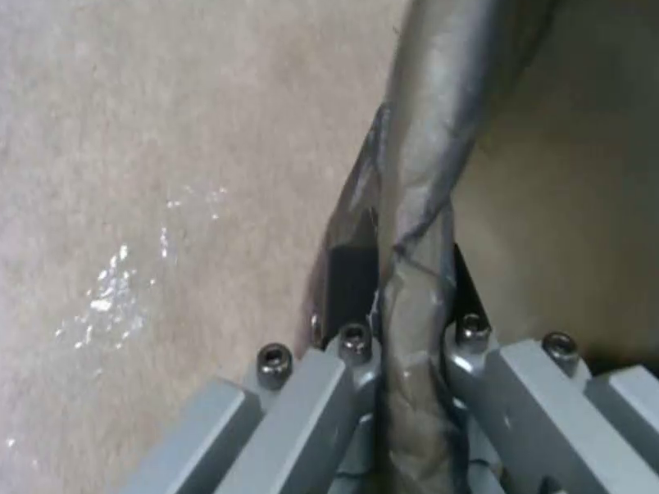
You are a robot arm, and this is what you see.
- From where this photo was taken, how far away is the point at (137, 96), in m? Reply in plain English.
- The point at (137, 96) has a depth from the camera of 0.347 m.
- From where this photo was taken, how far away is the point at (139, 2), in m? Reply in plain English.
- From where the picture was taken, the point at (139, 2) is about 0.369 m away.
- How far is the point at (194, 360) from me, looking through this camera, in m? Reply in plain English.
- The point at (194, 360) has a depth from the camera of 0.304 m.
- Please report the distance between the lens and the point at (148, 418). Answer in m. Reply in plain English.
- The estimated depth of the point at (148, 418) from the camera is 0.291 m.
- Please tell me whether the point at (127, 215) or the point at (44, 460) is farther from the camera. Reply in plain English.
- Between the point at (44, 460) and the point at (127, 215), the one that lies farther from the camera is the point at (127, 215).
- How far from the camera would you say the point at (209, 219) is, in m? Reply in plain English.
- Seen from the camera, the point at (209, 219) lies at a depth of 0.330 m.
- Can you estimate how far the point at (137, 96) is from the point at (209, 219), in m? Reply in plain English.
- The real-world distance between the point at (209, 219) and the point at (137, 96) is approximately 0.107 m.
